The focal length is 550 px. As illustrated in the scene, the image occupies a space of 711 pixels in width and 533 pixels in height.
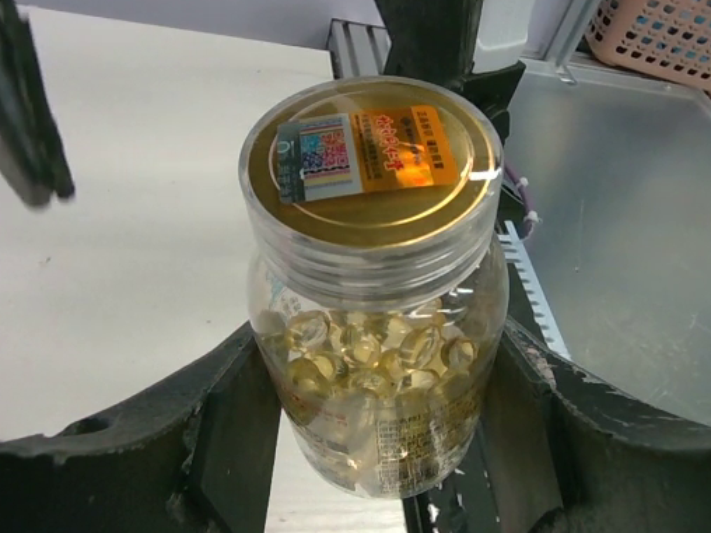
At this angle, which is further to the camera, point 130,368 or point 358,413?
point 130,368

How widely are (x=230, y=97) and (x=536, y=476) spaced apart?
48.1 cm

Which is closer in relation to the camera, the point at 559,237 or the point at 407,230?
the point at 407,230

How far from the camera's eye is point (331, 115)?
82 millimetres

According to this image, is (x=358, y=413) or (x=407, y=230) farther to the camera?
(x=358, y=413)

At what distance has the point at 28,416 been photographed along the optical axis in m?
0.291

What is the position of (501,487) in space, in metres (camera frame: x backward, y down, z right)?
(-0.117, 0.047, 0.031)

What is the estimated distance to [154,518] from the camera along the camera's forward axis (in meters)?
0.065

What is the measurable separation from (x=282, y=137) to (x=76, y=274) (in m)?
0.317

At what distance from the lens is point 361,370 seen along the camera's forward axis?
91 mm

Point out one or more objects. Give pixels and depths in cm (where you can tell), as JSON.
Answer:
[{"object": "small clear round jar", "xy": [379, 375]}, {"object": "yellow-amber pills", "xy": [370, 347], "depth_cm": 8.8}]

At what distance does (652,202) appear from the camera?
1.757 ft

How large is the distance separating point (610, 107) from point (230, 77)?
1.506ft

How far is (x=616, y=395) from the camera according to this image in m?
0.085

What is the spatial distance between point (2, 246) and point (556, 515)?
1.228ft

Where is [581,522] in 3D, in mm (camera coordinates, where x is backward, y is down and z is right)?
(-69, 33, 29)

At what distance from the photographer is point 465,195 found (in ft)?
0.234

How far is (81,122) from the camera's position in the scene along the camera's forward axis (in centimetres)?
44.3
